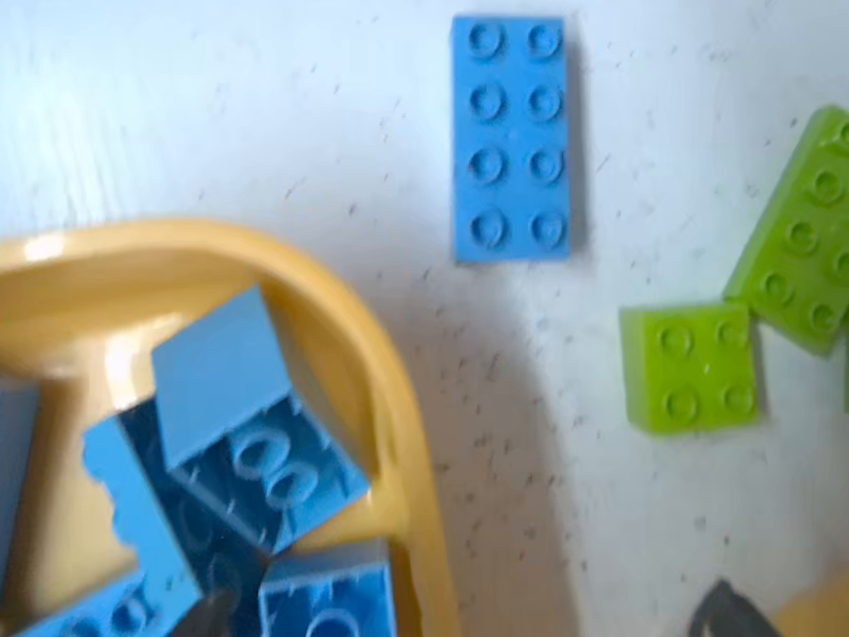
Which way, leftward or rightward in the camera's view, must the loose blue brick at (511, 137) be slid to knock into the green bricks? Format: JSON
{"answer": "rightward"}

Which side of the frame, left or right, would you cut away to lose the green bricks while keeping the loose blue brick at (511, 137)? Format: JSON
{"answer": "right"}

